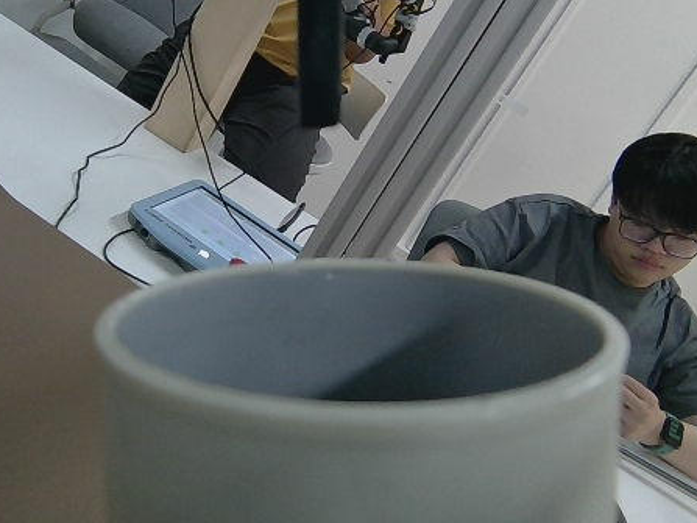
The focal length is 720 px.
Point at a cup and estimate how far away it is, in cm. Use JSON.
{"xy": [357, 453], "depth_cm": 8.2}
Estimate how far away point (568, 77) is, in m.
2.320
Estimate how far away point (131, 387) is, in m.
0.094
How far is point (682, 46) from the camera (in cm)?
221.3
